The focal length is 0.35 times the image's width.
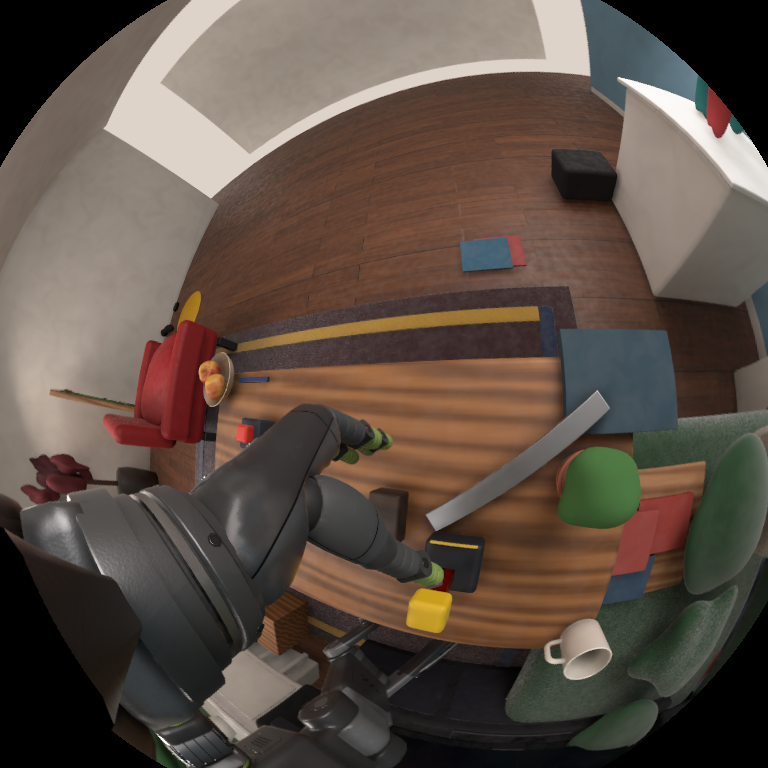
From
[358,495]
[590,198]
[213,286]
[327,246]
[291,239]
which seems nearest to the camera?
[358,495]

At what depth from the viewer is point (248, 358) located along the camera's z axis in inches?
76.17

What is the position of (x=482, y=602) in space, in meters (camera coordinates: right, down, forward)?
(0.184, 0.409, 0.355)

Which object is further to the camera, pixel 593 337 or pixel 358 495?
pixel 593 337

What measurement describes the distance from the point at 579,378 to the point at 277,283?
7.261 feet

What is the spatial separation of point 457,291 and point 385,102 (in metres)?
3.664

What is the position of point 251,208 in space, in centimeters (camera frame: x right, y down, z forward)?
(-181.0, -239.8, 276.4)

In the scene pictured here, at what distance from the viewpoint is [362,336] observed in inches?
59.10

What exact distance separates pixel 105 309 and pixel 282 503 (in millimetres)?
4509

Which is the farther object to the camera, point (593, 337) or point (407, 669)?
point (407, 669)

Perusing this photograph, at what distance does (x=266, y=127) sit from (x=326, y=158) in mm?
3617

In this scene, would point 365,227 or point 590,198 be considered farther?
point 365,227

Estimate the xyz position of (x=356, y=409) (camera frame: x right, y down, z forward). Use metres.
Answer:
(-0.057, 0.053, 0.544)

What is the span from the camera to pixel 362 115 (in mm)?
2354

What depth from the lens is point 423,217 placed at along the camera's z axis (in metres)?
1.522

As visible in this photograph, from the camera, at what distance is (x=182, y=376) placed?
1.474 m

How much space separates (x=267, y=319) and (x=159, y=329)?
2780 mm

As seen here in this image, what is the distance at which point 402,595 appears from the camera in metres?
0.419

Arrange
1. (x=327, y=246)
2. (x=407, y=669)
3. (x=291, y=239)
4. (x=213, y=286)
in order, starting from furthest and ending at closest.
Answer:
(x=213, y=286) → (x=291, y=239) → (x=327, y=246) → (x=407, y=669)

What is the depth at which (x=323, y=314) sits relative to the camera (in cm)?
166.7

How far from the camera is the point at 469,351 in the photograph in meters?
1.228

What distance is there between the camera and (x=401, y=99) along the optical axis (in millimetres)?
2134

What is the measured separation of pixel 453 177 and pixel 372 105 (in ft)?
9.245
